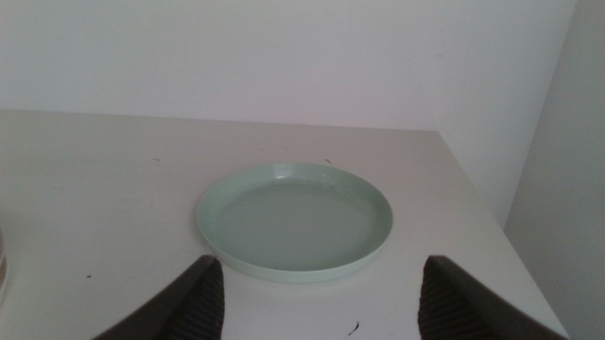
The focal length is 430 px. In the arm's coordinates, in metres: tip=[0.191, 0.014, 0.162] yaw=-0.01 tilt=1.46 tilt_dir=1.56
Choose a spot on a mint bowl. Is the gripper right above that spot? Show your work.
Mint bowl: at (295, 222)
Spot straight below the gripper: below the picture
Offset right in the picture ≈ -0.009 m
Offset up in the picture ≈ 0.262 m
Picture right, in the arm's axes = (cos(yaw), sin(yaw)) = (cos(-0.01), sin(-0.01)) = (1.000, -0.010)
Picture up, in the arm's axes = (-sin(yaw), cos(yaw)) = (0.010, 1.000)
Move = offset right * picture right + offset up * picture up = -0.009 * (1.000, -0.010) + 0.262 * (0.010, 1.000) = (-0.006, 0.262) m
Target = tip + move = (0.191, 0.014) + (-0.006, 0.262) = (0.185, 0.276) m
Distance to move = sqrt((-0.006)^2 + 0.262^2) = 0.262 m
Lined up (within 0.02 m)? 0.262 >= 0.02, so no
